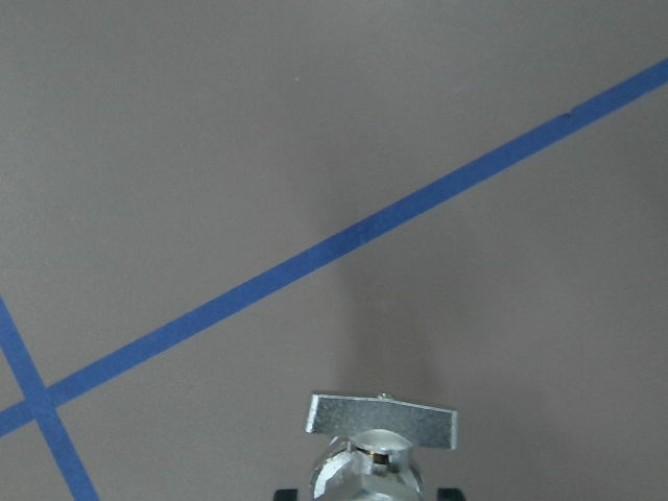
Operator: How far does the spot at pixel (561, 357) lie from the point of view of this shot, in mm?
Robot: About 234 millimeters.
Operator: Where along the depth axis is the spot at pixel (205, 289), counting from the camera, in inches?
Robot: Approximately 9.4 inches.
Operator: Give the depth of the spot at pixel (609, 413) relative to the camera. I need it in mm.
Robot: I'd say 232 millimeters.
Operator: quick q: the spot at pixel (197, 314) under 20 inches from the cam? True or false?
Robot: True.
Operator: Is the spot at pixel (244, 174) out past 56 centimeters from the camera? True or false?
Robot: False.
